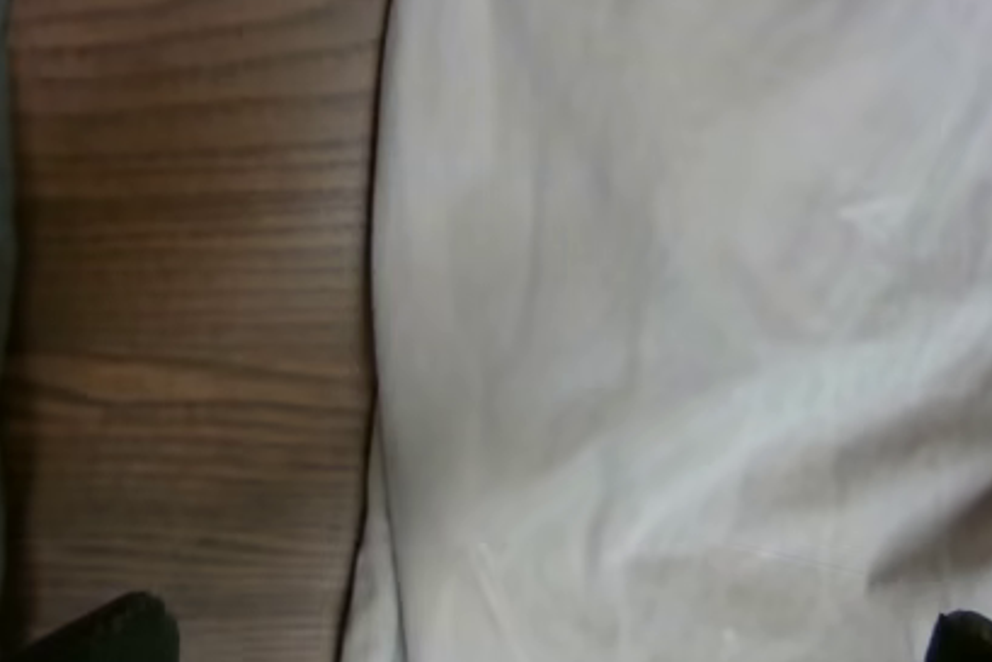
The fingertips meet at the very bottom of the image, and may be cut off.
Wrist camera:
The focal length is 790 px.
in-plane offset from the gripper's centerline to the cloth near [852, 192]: right 10.0 cm; up 0.6 cm
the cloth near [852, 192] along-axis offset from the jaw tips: 19.4 cm
